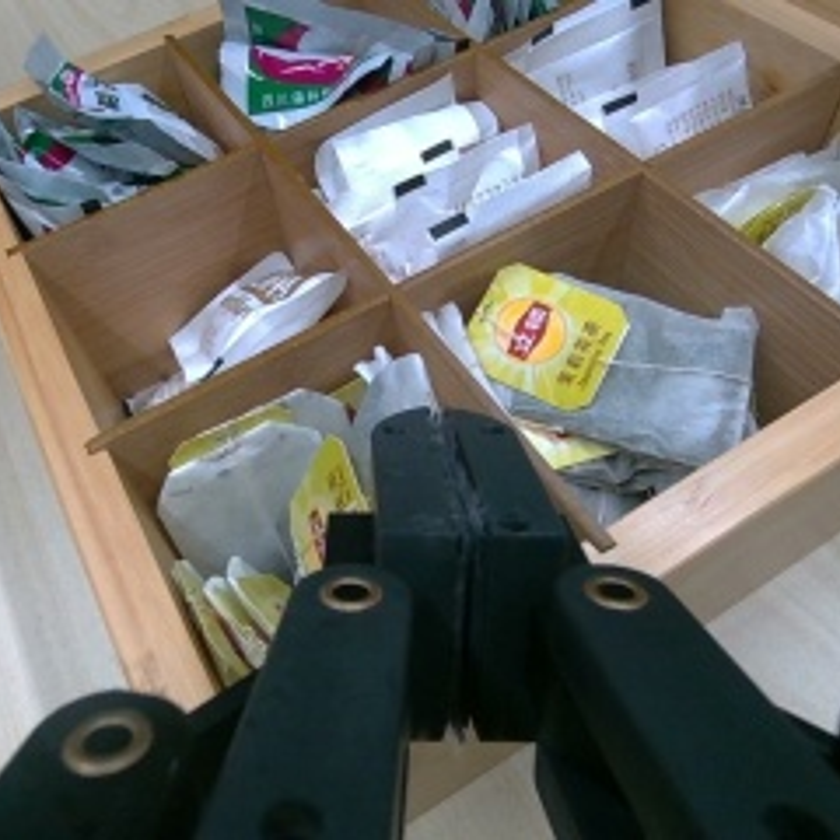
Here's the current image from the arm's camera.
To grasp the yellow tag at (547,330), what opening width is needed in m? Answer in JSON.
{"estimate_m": 0.031}
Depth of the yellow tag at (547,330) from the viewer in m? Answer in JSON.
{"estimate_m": 0.171}
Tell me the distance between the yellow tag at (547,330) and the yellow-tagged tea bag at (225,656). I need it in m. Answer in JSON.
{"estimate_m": 0.097}
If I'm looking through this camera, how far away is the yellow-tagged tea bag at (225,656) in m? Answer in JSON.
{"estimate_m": 0.134}
